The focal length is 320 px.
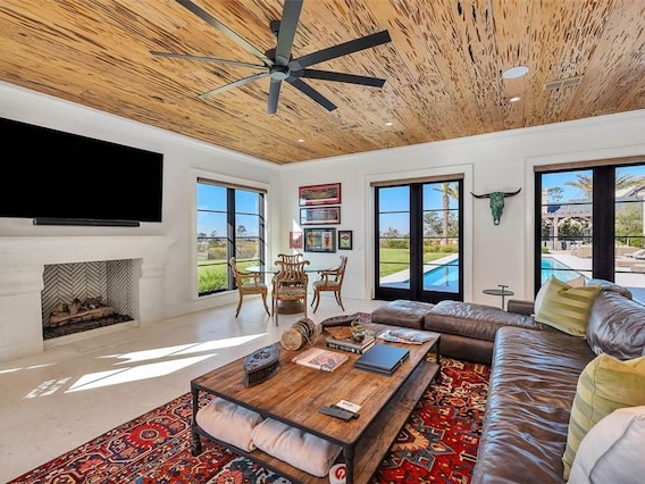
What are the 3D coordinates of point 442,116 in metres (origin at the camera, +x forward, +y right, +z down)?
(4.08, 1.55, -1.62)

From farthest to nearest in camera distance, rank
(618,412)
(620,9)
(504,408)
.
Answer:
1. (620,9)
2. (504,408)
3. (618,412)

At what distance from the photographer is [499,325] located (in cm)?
289

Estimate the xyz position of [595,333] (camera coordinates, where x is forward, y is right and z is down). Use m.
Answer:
(2.21, 1.95, 0.65)

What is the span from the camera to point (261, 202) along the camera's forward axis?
6.66m

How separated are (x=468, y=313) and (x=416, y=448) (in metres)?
1.66

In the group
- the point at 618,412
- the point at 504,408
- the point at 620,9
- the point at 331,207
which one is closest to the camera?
the point at 618,412

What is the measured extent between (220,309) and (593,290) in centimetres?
487

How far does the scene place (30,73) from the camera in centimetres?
309

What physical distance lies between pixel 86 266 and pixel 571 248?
22.0ft

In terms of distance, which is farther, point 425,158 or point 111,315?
point 425,158

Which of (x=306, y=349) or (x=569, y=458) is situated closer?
(x=569, y=458)

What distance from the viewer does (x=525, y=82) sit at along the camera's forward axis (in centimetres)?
315

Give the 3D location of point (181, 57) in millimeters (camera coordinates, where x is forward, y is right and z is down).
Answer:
(2093, -910, -1192)

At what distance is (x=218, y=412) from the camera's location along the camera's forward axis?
1.80 metres

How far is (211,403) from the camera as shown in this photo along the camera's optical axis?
1.89 meters

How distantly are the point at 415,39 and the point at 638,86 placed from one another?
2.66 m

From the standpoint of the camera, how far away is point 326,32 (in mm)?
2406

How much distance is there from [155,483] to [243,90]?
3.25m

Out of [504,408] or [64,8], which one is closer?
[504,408]

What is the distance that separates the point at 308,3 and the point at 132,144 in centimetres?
343

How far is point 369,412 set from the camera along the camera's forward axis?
59.2 inches

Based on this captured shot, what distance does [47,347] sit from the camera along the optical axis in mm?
3634
